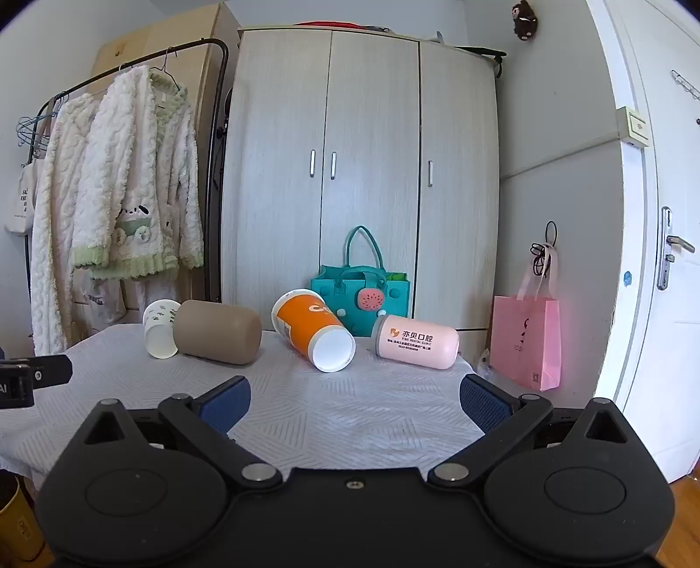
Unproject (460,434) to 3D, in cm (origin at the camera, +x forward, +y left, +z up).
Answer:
(26.7, -9.6, -11.8)

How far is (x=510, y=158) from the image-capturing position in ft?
3.548

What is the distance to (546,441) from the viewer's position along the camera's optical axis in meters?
0.076

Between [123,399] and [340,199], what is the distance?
94.4 centimetres

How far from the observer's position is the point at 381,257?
3.695 feet

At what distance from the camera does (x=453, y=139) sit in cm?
107.5

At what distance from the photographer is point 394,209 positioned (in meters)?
1.101

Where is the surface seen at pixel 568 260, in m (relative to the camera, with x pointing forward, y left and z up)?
(0.774, -0.611, 0.125)

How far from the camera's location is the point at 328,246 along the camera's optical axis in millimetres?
1094

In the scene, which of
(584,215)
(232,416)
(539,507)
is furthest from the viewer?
(584,215)

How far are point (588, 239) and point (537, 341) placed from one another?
322 mm

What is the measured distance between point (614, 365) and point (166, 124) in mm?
1418

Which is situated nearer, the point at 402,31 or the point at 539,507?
the point at 539,507

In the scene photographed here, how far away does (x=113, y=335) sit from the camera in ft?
1.378

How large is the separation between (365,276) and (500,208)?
0.672 metres

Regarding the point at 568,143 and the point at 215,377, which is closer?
the point at 215,377

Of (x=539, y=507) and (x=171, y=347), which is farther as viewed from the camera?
(x=171, y=347)

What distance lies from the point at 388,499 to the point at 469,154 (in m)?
1.284

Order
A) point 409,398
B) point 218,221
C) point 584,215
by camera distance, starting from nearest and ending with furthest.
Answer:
point 409,398
point 584,215
point 218,221

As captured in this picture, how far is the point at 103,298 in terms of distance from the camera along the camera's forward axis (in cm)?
104.2

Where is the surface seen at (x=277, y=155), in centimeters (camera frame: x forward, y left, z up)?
(100.4, 26.1, 50.7)

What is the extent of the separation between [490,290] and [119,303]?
153.8 centimetres

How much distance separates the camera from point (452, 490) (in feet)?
0.167
